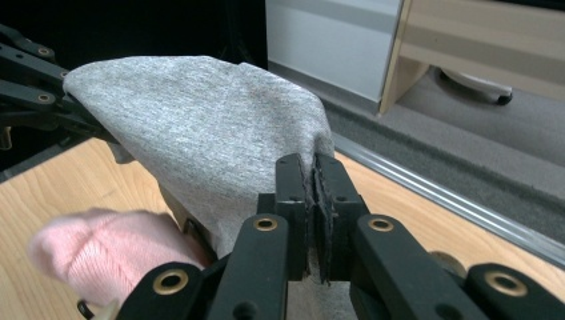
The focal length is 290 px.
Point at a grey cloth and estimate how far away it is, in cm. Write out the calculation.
Pixel: (204, 116)
Endpoints: (145, 166), (253, 66)
Size in pixels = √((253 − 145)² + (166 − 66)²) = 147 px
Physical size ≈ 7.2 cm
Distance = focal length × physical size / size in pixels = 290 × 7.2 / 147 = 14.2 cm
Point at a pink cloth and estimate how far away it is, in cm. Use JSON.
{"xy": [99, 247], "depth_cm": 13.6}
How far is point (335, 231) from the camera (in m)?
0.076
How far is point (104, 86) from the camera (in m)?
0.152
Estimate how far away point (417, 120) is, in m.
1.423
